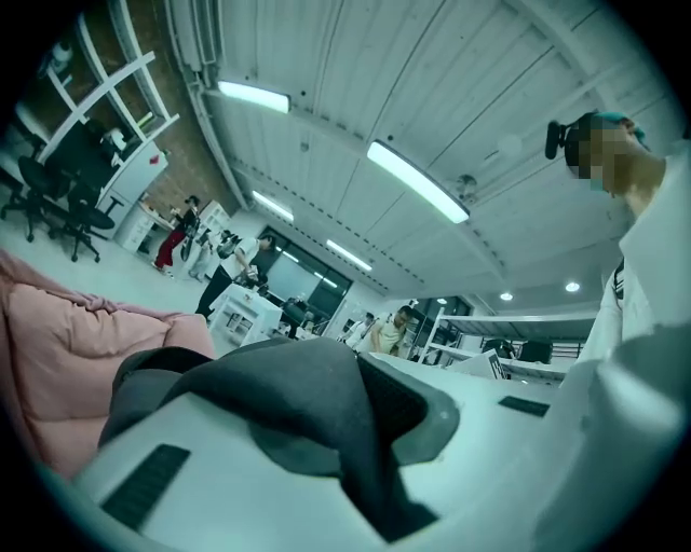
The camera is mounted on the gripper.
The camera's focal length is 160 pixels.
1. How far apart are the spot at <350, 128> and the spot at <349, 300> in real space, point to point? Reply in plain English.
The distance from the spot at <350, 128> to the spot at <349, 300> is 401.4 centimetres.
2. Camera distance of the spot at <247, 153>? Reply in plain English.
Relative to the camera, the spot at <247, 153> sits at a depth of 270.6 centimetres.
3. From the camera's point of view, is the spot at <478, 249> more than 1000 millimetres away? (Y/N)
Y
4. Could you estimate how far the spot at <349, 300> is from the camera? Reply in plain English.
The z-distance from the camera to the spot at <349, 300> is 468.6 centimetres.
